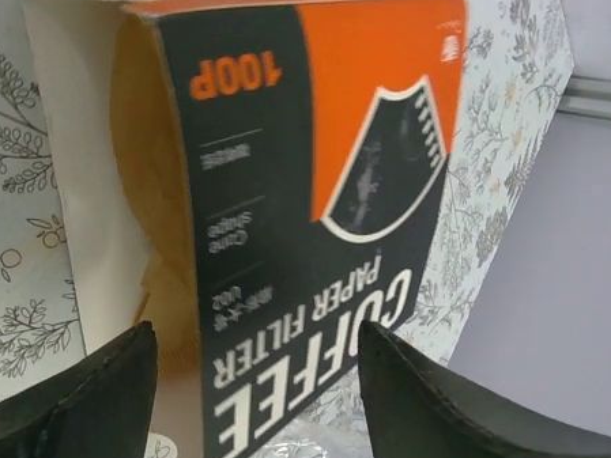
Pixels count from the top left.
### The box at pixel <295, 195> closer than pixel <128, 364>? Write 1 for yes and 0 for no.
0

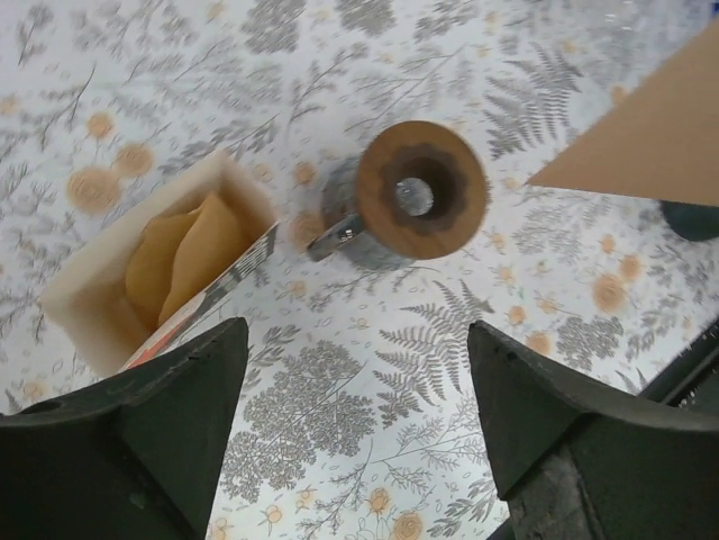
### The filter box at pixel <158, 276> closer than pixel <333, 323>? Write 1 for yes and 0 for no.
1

